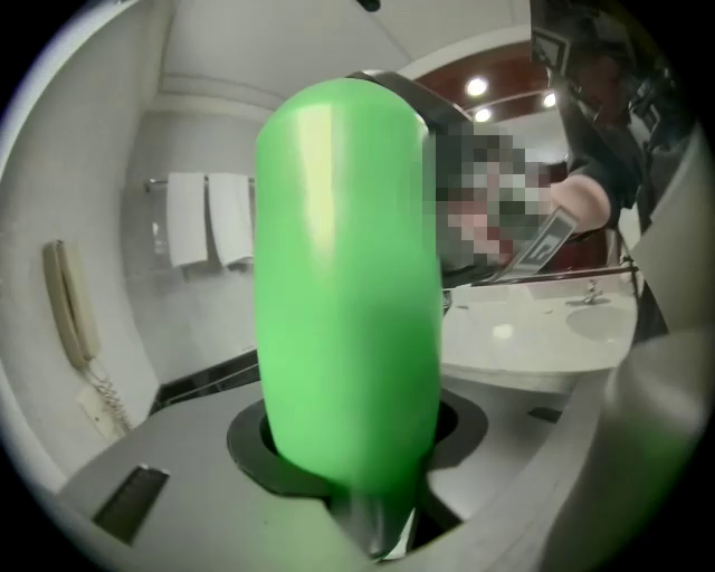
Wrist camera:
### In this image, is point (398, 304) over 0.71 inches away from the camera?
yes

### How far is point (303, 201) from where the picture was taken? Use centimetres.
3.8 centimetres

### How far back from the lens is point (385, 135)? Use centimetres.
3.8 centimetres

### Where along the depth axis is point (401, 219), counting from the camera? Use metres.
0.041 metres

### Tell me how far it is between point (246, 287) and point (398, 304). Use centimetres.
78.3 centimetres

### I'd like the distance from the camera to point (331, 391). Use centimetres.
3.5 centimetres

